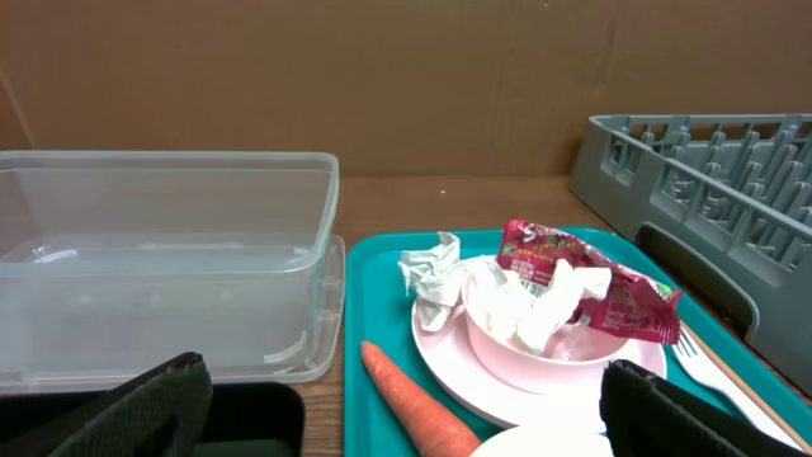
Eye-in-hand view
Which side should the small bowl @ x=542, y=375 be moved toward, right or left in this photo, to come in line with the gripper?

Left.

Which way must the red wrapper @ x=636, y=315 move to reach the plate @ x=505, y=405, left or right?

Left.

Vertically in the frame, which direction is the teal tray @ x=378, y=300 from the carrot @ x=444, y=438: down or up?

Up.

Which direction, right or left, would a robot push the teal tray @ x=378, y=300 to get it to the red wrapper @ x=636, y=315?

Right.

